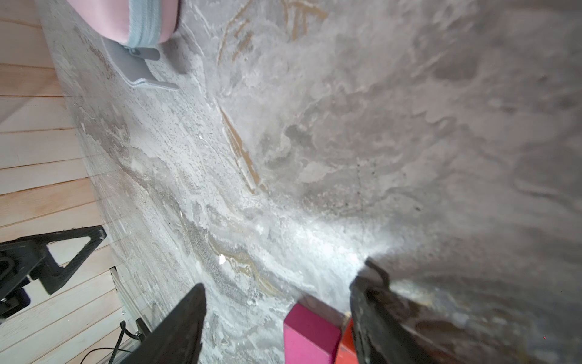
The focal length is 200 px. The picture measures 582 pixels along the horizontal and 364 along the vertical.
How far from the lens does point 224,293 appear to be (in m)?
0.192

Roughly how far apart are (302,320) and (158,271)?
28.3cm

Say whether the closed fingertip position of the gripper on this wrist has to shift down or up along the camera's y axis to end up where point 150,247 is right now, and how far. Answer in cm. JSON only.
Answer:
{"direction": "down", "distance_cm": 4.3}

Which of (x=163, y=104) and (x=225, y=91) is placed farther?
(x=163, y=104)

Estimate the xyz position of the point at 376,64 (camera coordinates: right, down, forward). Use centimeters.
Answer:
(3.3, -3.7, 7.0)

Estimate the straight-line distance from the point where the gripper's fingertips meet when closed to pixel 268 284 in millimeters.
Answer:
52

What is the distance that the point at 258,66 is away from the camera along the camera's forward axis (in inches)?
3.92

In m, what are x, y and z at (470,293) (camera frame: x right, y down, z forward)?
(0.067, 0.037, 0.071)

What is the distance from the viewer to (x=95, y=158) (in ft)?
1.259

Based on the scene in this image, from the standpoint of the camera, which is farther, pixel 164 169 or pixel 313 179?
pixel 164 169

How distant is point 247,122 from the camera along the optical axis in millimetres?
114

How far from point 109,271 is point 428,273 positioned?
0.782m

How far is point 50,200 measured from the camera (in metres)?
0.454

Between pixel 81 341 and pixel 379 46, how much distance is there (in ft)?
3.054

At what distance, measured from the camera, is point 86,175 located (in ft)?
1.573

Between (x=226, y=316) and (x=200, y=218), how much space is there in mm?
97

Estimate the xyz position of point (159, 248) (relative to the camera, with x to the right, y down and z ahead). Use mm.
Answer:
(-163, 87, 278)

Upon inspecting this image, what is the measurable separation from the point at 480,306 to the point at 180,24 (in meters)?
0.190

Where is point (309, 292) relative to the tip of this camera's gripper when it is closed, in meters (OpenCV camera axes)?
(0.017, 0.011, 0.025)

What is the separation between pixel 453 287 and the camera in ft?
0.240

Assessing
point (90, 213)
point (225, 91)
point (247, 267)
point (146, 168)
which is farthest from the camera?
point (90, 213)

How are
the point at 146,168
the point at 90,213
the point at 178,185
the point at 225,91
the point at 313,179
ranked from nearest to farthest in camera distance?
the point at 313,179 < the point at 225,91 < the point at 178,185 < the point at 146,168 < the point at 90,213

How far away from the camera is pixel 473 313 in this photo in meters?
0.072

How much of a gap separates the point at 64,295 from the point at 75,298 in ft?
0.103

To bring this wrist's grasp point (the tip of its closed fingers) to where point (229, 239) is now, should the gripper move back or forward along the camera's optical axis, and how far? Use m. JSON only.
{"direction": "forward", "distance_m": 0.066}

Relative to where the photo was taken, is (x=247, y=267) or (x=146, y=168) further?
(x=146, y=168)

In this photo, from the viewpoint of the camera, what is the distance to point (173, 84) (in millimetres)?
130
